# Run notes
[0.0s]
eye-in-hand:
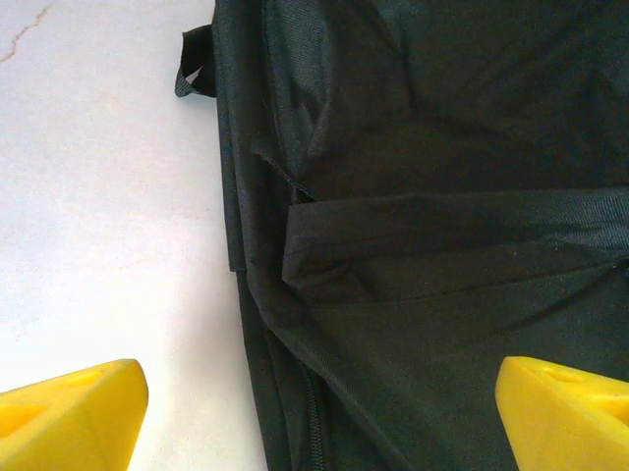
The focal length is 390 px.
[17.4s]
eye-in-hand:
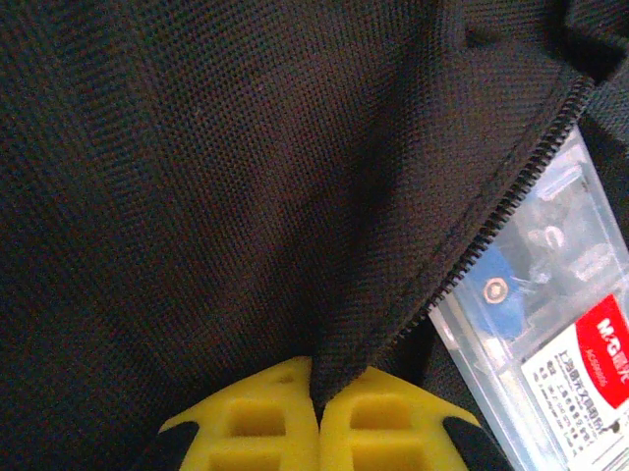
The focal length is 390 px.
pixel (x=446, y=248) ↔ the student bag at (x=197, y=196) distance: 0.057 metres
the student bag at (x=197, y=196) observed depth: 0.090 metres
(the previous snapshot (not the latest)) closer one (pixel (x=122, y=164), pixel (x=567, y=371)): pixel (x=567, y=371)
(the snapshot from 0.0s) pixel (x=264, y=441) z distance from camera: 0.214 metres
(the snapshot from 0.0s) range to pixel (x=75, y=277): 0.226 metres
